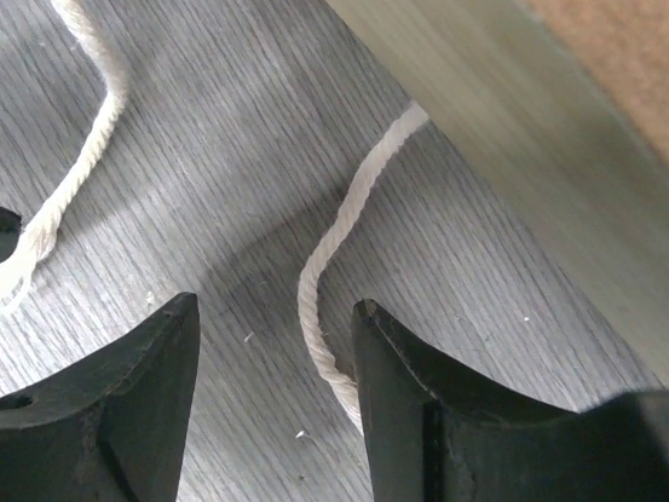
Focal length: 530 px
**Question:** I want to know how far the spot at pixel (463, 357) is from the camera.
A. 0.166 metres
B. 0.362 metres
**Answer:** A. 0.166 metres

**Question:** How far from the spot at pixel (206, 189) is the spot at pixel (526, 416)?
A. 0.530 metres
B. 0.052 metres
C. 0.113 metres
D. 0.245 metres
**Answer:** C. 0.113 metres

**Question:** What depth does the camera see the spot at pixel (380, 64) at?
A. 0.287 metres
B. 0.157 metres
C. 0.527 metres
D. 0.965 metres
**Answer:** B. 0.157 metres

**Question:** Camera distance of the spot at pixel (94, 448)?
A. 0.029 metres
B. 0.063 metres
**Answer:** B. 0.063 metres

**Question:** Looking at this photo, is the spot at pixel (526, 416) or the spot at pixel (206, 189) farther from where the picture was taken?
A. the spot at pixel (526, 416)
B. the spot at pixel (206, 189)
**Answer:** B. the spot at pixel (206, 189)

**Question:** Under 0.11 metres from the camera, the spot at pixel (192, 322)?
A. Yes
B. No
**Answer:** B. No

